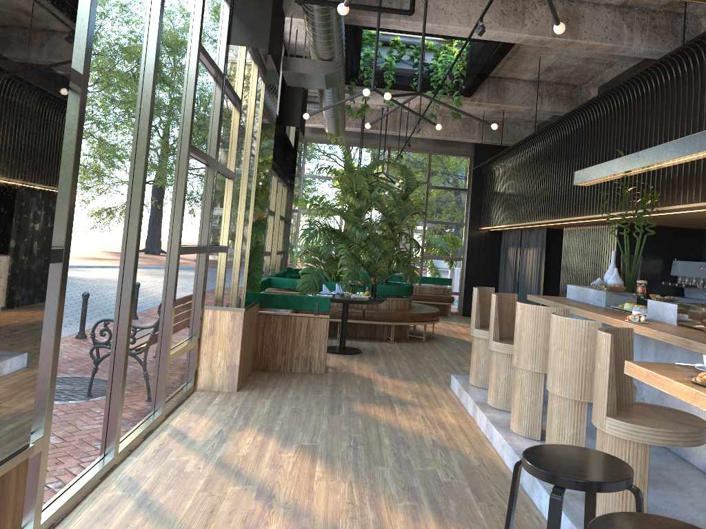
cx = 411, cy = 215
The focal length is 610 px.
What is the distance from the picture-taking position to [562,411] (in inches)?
147

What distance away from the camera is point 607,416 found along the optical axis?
3009mm

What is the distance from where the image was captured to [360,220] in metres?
10.9

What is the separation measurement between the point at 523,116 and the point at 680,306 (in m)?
9.03

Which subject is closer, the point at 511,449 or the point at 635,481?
the point at 635,481

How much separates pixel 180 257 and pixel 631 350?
140 inches

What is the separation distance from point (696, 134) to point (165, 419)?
14.9 ft

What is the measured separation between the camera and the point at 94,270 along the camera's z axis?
3.31 meters

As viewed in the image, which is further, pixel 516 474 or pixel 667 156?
pixel 667 156

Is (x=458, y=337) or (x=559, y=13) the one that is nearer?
(x=559, y=13)

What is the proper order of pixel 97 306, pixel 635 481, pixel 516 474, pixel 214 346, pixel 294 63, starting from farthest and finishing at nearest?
pixel 294 63, pixel 214 346, pixel 97 306, pixel 635 481, pixel 516 474

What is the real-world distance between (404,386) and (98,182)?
4125 millimetres

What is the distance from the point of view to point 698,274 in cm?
744

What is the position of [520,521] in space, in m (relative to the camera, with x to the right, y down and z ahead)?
(0.61, 1.70, 3.40)

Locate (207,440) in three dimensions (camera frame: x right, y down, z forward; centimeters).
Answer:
(-144, 159, 433)

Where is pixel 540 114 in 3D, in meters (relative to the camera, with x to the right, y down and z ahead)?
(2.69, -2.10, 12.73)

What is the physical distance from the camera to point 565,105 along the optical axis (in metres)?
10.4

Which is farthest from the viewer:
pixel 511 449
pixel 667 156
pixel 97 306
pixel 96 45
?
pixel 667 156

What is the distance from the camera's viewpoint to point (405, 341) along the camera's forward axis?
9.65m

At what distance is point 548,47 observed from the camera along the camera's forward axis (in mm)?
8669

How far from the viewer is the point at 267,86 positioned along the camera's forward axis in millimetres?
6029

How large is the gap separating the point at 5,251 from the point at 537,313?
355 cm

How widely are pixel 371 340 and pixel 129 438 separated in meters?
5.56
